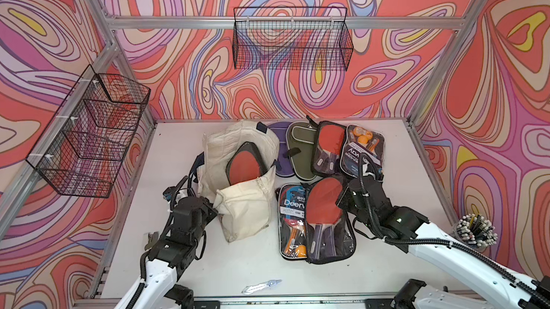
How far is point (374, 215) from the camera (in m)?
0.587
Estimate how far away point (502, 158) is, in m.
0.782
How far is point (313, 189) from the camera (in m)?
0.935
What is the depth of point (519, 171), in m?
0.728
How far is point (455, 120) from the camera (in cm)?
98.8
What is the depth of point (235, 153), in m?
1.030
